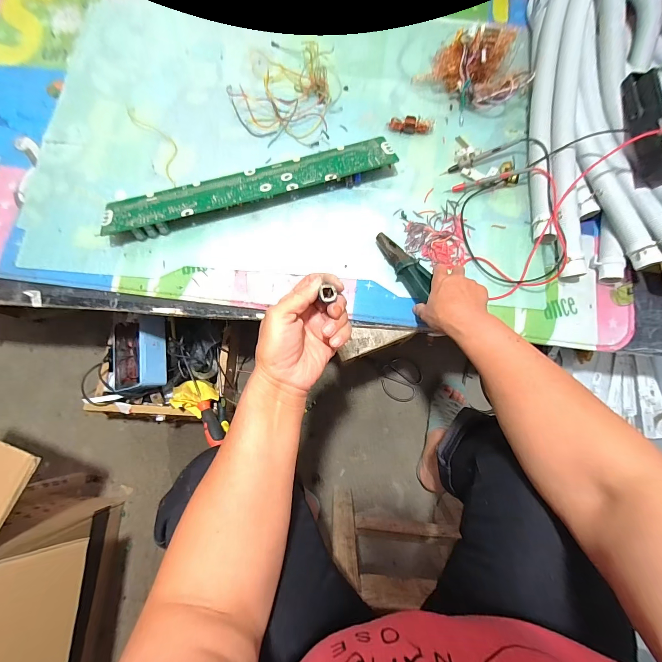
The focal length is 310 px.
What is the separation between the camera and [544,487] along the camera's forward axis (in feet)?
0.931

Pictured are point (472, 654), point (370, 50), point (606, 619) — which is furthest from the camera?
point (370, 50)

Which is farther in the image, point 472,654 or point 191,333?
point 191,333

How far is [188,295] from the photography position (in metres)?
0.523

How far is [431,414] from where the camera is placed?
0.723m

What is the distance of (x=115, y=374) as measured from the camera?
2.208 ft

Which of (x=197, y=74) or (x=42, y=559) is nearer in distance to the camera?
(x=42, y=559)

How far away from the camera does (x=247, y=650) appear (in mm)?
235

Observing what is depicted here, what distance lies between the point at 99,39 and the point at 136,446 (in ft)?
2.843

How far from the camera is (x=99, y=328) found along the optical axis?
2.644 ft

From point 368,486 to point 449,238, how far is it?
561mm

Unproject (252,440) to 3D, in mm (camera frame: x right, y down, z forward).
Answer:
(-71, 99, 280)

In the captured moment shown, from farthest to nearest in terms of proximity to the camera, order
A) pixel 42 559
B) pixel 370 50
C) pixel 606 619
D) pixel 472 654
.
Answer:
pixel 370 50
pixel 42 559
pixel 606 619
pixel 472 654

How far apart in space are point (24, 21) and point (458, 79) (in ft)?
2.846

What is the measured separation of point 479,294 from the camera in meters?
0.407

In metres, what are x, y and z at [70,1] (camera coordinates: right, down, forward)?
(-0.539, -0.682, 0.642)

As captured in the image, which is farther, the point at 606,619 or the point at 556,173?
the point at 556,173

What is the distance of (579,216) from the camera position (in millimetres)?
506

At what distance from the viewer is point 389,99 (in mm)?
579

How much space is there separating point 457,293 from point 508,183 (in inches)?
11.32

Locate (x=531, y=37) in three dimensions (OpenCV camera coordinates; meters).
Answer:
(0.368, -0.538, 0.569)

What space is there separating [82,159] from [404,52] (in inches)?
25.05

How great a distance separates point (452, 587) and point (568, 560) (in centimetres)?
14.7
